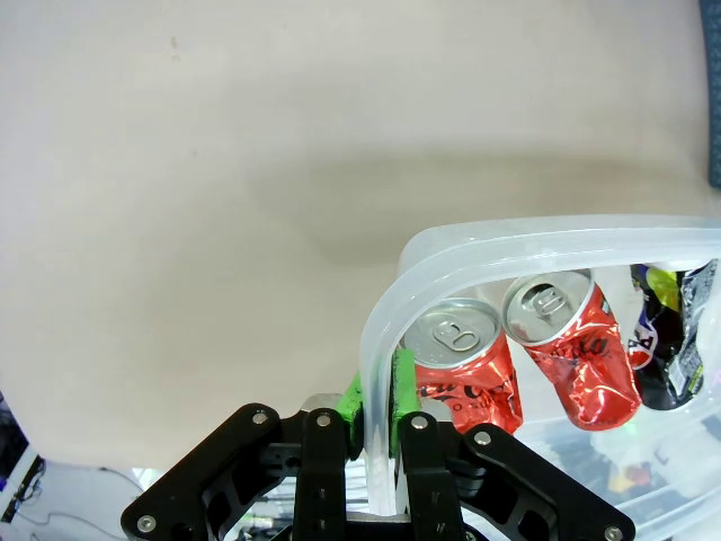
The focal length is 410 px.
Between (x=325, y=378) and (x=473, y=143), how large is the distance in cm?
24.8

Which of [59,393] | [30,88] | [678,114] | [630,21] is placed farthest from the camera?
[59,393]

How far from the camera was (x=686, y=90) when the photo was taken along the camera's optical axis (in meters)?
0.304

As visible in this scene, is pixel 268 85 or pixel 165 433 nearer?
pixel 268 85

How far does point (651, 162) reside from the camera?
332 mm

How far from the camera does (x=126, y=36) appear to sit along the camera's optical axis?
0.245 metres

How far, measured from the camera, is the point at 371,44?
274 mm

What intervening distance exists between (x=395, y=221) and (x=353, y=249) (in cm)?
4.2

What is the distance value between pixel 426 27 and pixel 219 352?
328 millimetres

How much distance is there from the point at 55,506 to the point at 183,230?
2345 millimetres

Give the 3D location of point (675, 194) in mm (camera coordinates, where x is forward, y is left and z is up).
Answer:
(348, -347, 90)

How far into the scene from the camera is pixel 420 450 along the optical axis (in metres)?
0.096

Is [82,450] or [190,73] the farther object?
[82,450]

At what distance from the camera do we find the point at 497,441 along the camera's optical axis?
101 millimetres

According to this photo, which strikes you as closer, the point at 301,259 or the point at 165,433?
the point at 301,259

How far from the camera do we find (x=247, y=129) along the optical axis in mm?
288

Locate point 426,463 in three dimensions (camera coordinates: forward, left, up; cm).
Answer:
(9.2, -1.6, -4.6)

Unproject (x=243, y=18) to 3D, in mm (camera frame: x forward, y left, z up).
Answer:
(255, 87, 193)

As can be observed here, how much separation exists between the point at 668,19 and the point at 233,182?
46.5cm

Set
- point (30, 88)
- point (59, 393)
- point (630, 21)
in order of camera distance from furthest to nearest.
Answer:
point (59, 393)
point (630, 21)
point (30, 88)

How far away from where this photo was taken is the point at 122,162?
11.16 inches

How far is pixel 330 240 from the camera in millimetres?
329

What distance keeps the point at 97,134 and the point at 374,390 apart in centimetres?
30.3
